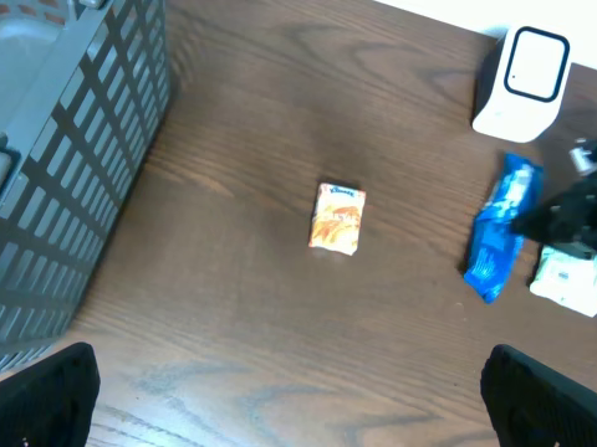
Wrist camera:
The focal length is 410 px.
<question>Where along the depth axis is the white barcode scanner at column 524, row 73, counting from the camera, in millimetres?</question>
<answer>That's 483 mm.</answer>
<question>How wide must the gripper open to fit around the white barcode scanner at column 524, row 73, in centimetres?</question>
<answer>About 10.4 cm.</answer>
